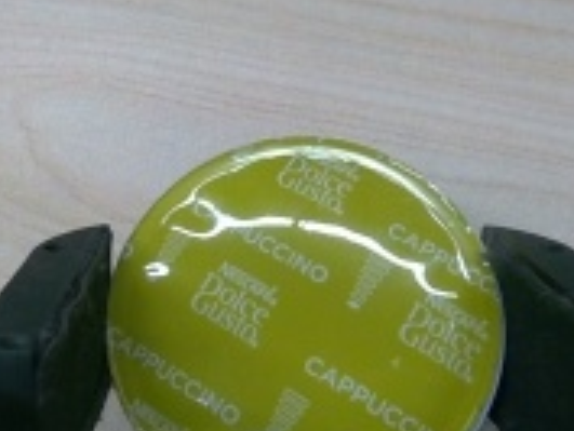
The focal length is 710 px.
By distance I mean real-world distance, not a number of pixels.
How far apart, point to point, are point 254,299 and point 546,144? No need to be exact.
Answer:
8 centimeters
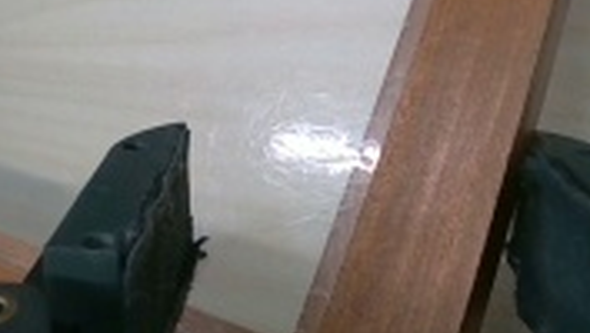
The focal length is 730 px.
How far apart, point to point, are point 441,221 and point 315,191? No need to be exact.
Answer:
7 centimeters
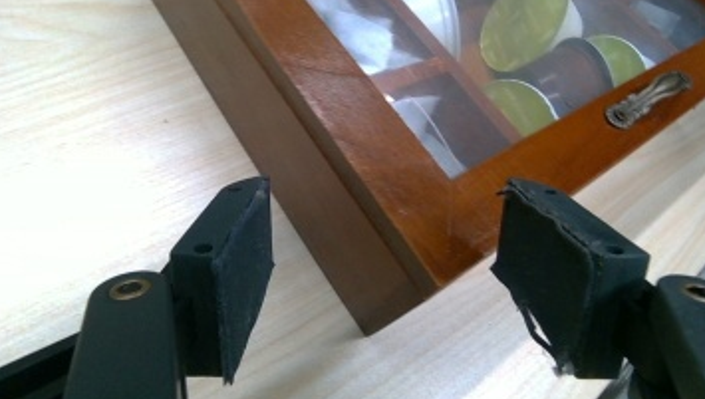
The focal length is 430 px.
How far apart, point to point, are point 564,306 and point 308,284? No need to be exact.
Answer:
10 centimeters
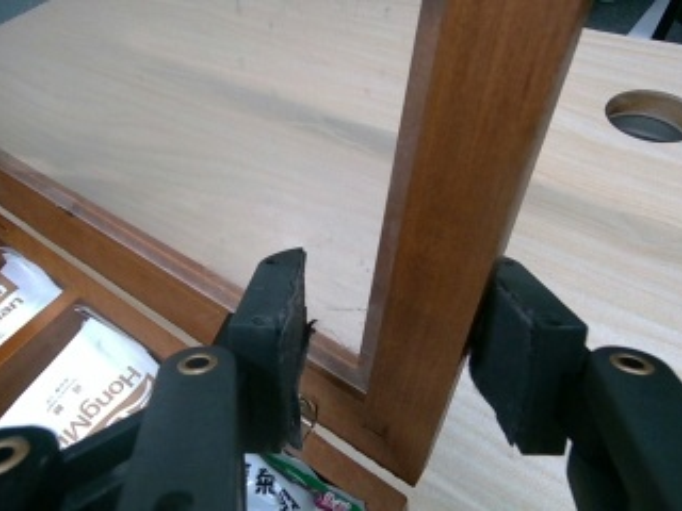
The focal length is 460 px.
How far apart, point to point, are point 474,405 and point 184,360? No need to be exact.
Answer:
13 centimeters
